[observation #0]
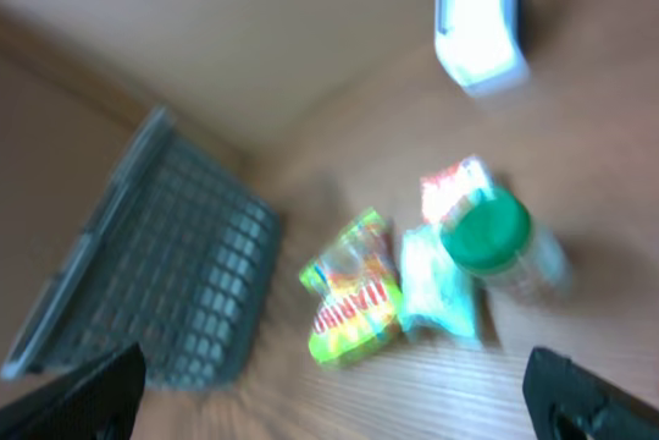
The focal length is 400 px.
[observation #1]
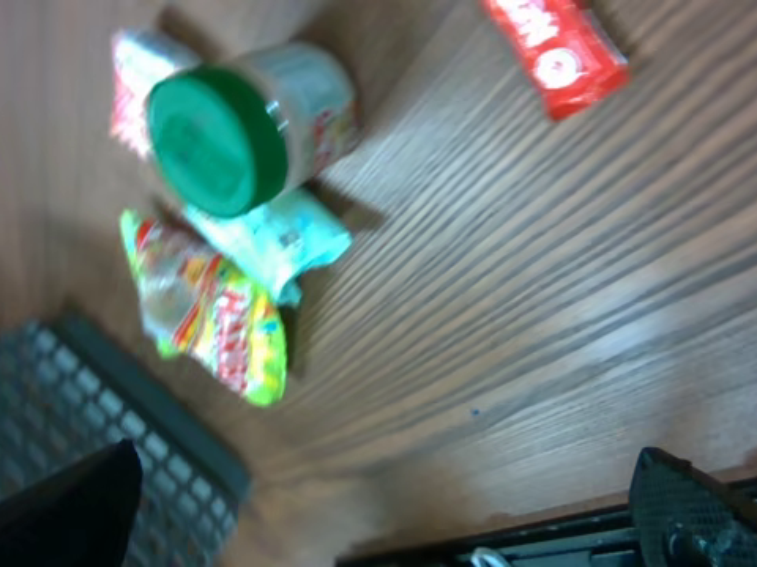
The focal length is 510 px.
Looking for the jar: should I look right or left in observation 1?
left
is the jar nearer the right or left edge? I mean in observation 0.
right
